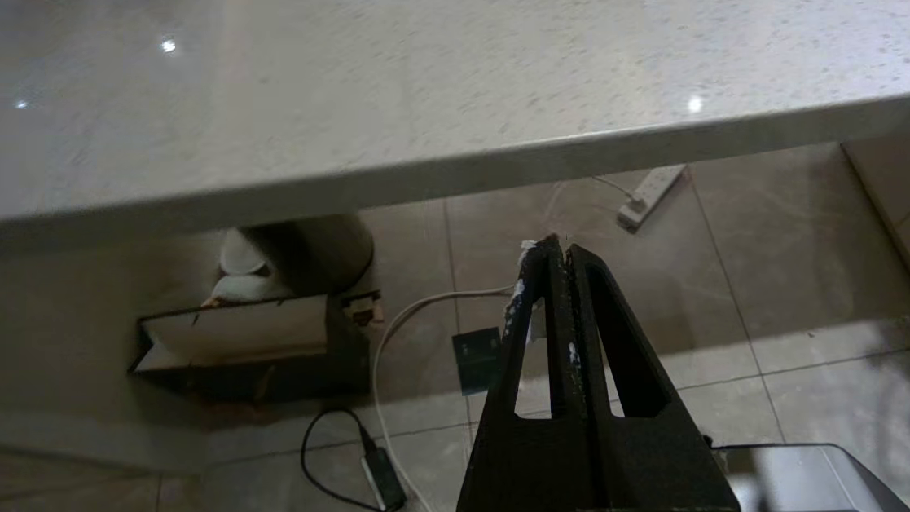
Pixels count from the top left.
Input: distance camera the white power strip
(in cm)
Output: About 123.4 cm from the camera.
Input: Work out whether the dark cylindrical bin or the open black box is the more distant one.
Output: The dark cylindrical bin, it's more distant.
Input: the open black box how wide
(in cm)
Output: I'd put it at 17.5 cm.
